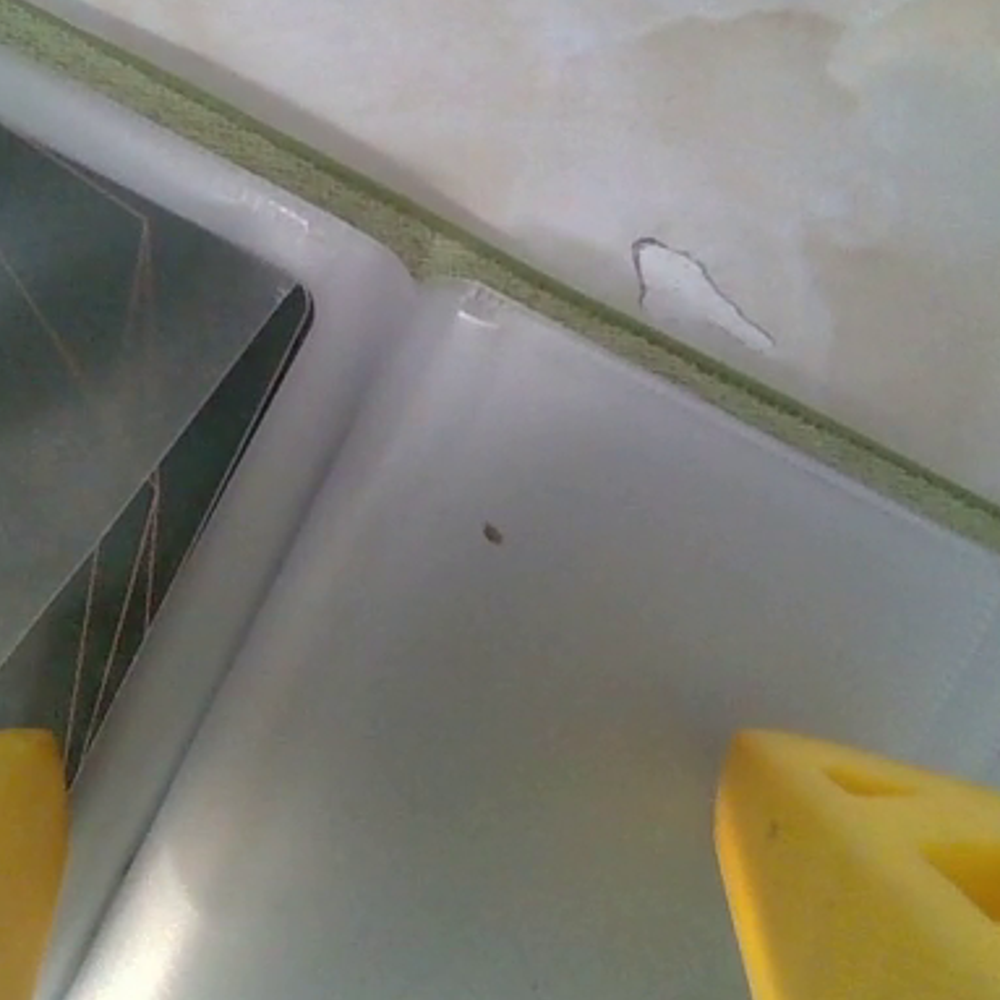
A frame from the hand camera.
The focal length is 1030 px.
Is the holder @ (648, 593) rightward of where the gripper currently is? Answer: yes
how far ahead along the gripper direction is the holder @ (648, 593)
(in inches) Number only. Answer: 0.5
